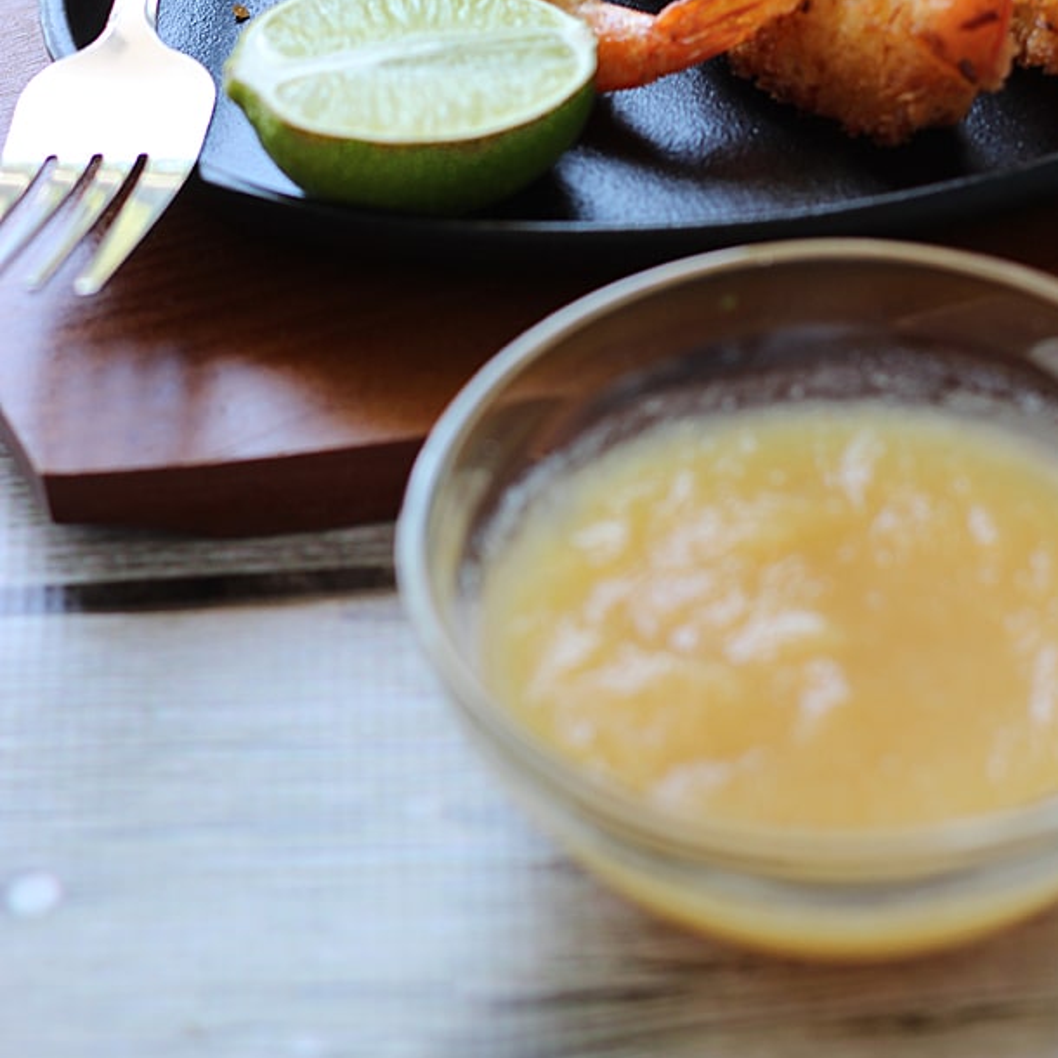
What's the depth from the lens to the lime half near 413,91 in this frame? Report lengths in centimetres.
In this image, the depth of the lime half near 413,91 is roughly 40 cm.
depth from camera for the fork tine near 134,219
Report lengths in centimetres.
Looking through the camera, the fork tine near 134,219 is about 40 cm away.
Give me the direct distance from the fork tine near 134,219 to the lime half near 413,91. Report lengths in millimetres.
The distance of the fork tine near 134,219 from the lime half near 413,91 is about 39 mm.
